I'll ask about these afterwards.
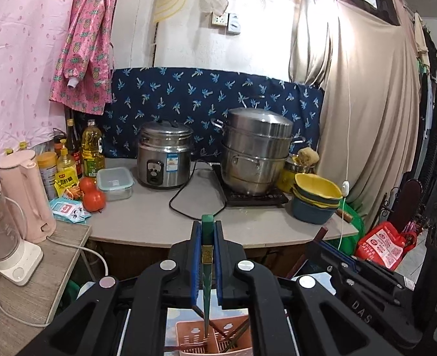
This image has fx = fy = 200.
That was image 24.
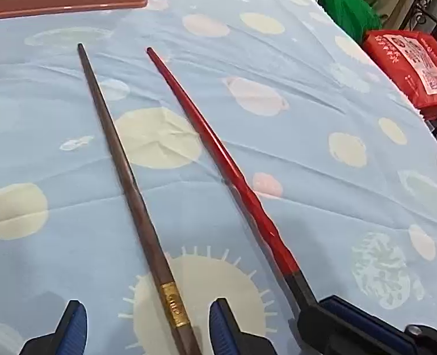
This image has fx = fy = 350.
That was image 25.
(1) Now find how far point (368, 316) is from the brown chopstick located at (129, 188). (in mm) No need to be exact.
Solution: 131 mm.
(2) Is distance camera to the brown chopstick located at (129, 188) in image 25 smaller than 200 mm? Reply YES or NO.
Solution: YES.
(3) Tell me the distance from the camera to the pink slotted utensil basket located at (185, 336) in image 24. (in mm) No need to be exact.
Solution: 272 mm.
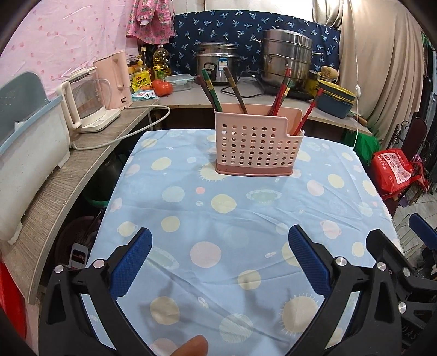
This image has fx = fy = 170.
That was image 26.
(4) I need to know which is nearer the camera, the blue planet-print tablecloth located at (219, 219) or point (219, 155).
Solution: The blue planet-print tablecloth located at (219, 219).
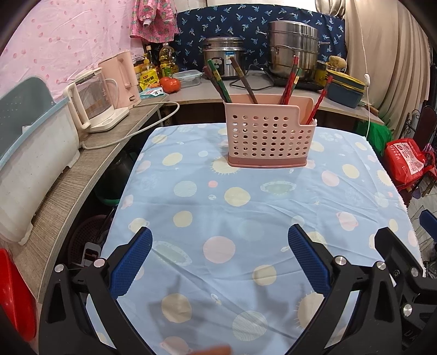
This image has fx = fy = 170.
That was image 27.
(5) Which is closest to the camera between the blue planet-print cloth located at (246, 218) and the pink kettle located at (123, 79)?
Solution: The blue planet-print cloth.
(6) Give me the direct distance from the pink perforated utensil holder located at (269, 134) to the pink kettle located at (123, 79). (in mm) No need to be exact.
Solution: 563 mm.
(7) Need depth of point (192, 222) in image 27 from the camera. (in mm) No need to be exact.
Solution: 279 mm.
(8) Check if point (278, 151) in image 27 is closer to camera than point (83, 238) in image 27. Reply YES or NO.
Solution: YES.
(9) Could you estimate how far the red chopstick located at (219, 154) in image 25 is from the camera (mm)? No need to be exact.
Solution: 207 mm.
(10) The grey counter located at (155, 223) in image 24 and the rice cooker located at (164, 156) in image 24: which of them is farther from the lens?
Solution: The rice cooker.
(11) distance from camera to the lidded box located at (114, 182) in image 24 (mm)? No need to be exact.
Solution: 689 mm.
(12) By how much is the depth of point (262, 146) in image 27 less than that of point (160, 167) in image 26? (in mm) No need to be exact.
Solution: 73 mm.
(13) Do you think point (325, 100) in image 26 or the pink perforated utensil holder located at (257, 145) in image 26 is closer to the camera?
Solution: The pink perforated utensil holder located at (257, 145) in image 26.
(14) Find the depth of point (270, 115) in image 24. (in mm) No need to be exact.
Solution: 680 mm.
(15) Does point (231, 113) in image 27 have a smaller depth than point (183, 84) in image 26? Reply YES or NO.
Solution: YES.
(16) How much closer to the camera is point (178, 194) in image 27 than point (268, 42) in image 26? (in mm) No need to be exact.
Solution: 270 mm.
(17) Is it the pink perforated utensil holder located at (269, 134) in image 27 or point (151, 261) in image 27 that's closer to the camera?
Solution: Point (151, 261) in image 27.
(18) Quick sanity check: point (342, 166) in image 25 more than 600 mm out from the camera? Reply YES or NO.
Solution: NO.
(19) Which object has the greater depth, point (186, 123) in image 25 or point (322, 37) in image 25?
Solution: Point (322, 37) in image 25.
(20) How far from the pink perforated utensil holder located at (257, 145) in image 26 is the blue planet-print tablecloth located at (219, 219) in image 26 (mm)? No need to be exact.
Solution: 159 mm.
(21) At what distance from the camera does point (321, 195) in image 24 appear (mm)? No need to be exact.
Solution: 661 mm.
